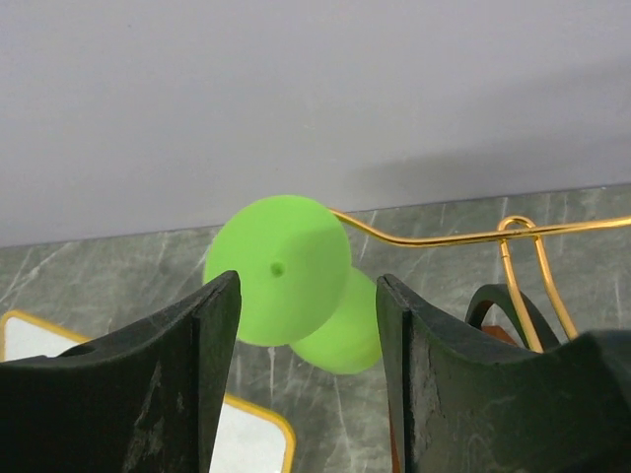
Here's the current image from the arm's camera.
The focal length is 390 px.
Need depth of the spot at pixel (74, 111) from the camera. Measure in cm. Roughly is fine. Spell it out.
Thirty-two centimetres.
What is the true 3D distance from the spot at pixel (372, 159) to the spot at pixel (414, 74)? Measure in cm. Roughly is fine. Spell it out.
Eleven centimetres.
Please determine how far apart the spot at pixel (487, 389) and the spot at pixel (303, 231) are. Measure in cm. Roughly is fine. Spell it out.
Fourteen centimetres.
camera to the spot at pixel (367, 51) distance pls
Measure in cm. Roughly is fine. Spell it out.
Twenty-seven centimetres.
